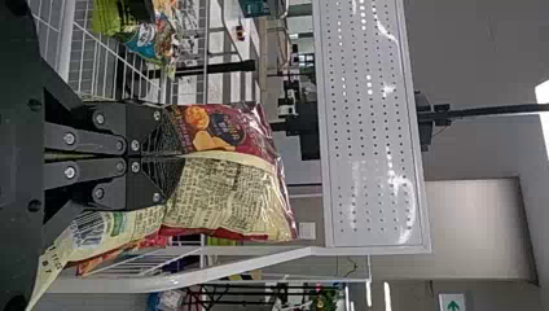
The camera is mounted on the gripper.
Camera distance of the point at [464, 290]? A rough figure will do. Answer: The camera is 235 centimetres from the point at [464, 290].
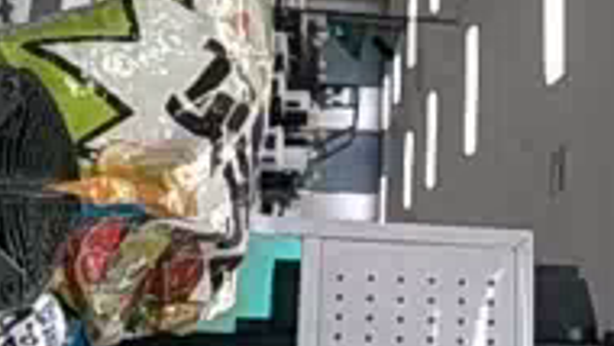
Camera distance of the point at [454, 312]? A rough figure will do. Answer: The camera is 57 centimetres from the point at [454, 312].
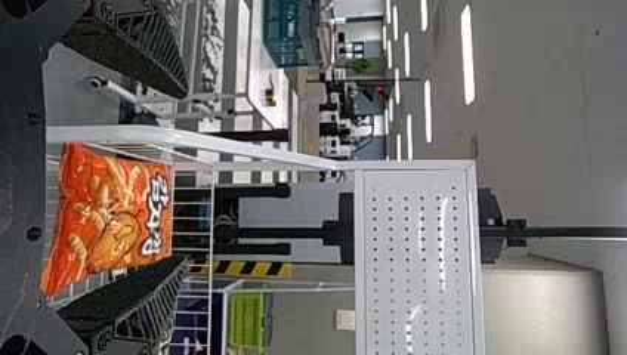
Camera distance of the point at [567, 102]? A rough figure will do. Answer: The camera is 223 centimetres from the point at [567, 102].
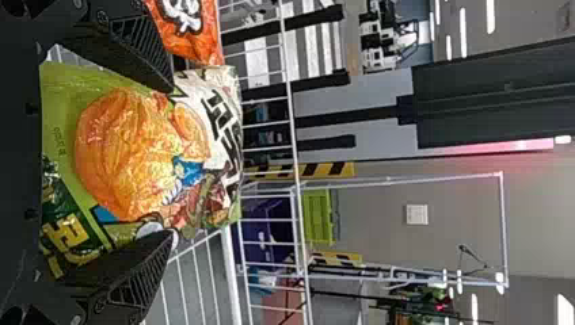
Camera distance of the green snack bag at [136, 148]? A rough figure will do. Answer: The camera is 16 centimetres from the green snack bag at [136, 148].
